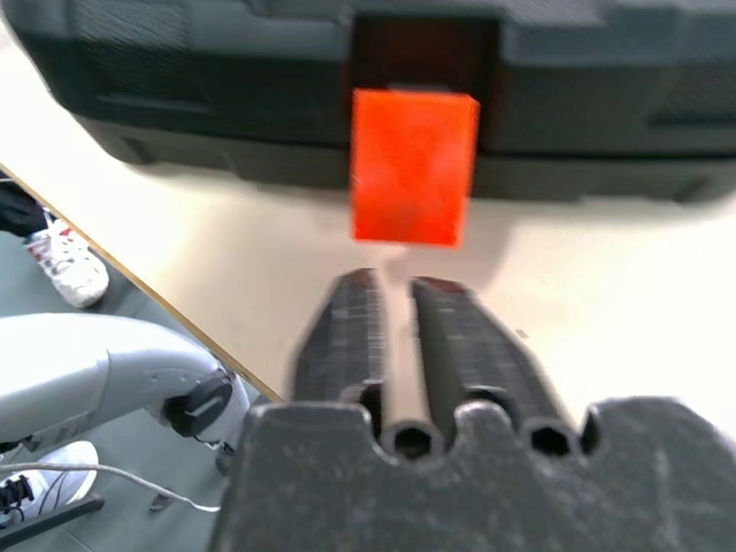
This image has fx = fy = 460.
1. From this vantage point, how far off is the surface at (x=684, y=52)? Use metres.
Somewhere near 0.103 metres.
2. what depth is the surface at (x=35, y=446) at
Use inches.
About 12.6 inches.
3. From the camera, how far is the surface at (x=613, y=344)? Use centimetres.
I'd say 13.0 centimetres.
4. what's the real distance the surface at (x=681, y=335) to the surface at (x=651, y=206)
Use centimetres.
I'd say 4.1 centimetres.
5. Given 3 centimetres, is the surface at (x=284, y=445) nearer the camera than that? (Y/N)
N
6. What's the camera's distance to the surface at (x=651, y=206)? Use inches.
Around 5.6 inches.
